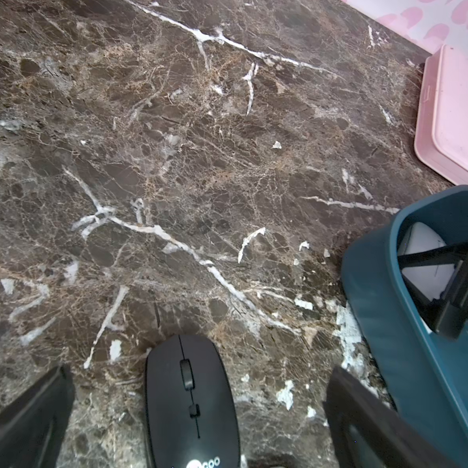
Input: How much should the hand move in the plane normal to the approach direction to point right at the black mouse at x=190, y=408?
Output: 0.4 cm left / 7.9 cm down
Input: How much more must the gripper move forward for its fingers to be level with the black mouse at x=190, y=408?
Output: around 3.8 cm
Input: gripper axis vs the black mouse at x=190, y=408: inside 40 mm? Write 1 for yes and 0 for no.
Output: 0
